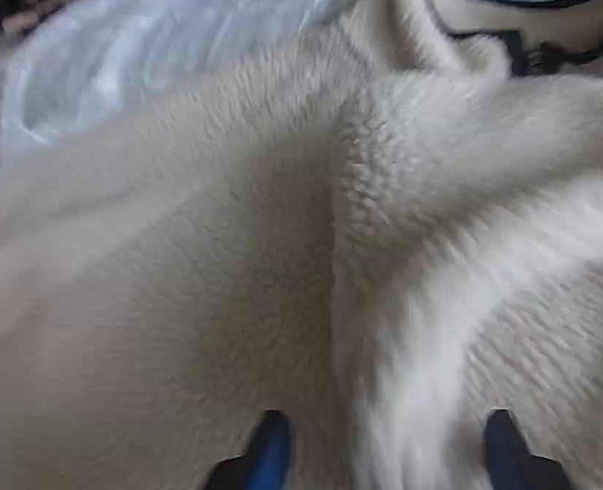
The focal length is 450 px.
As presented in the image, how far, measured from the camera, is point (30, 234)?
27.7 cm

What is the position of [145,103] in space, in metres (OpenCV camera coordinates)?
(-0.125, -0.113, 0.328)

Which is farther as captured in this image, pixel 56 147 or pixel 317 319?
pixel 56 147

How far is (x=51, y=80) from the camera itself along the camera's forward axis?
0.422 meters

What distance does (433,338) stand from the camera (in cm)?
10.5

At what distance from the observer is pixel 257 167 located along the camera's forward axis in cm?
23.3

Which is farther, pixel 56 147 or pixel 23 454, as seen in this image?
pixel 56 147

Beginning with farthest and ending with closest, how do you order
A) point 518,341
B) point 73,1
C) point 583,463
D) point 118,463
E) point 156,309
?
point 73,1
point 156,309
point 118,463
point 518,341
point 583,463

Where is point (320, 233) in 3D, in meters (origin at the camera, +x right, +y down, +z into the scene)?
(0.008, -0.005, 0.196)

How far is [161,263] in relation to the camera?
0.713ft

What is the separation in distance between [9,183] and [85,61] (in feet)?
0.470

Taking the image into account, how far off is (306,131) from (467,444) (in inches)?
7.11

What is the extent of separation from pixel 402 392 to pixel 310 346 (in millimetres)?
68

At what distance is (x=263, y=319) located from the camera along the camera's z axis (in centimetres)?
18.0

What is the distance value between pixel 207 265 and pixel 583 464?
17.1 centimetres

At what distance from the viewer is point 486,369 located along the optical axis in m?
0.110

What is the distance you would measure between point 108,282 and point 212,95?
13.8 centimetres

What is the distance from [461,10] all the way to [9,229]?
13.70 inches

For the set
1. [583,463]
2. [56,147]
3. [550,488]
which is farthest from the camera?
[56,147]

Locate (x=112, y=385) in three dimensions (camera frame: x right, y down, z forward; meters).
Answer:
(-0.089, 0.060, 0.187)

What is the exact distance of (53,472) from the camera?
6.71 inches

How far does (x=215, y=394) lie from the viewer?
167mm

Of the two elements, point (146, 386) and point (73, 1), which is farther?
point (73, 1)
